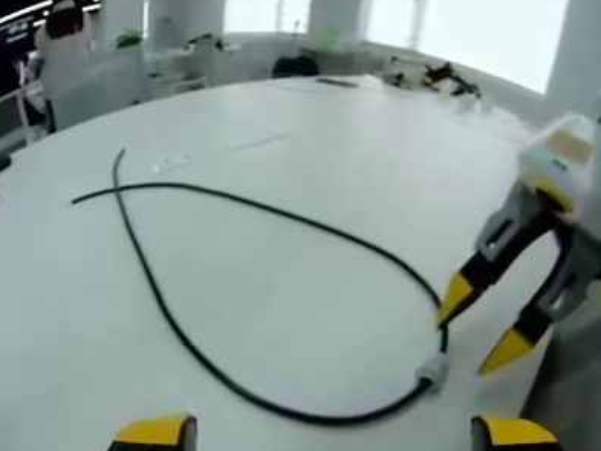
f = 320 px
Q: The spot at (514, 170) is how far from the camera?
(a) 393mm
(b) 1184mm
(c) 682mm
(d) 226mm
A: (c) 682mm
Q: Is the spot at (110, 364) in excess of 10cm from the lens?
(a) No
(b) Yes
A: (b) Yes
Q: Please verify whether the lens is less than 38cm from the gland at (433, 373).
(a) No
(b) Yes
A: (b) Yes
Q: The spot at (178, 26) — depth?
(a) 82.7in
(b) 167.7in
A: (b) 167.7in
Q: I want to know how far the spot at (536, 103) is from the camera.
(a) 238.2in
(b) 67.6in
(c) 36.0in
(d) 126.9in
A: (b) 67.6in
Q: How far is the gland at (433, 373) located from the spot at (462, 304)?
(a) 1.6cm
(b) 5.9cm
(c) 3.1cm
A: (b) 5.9cm
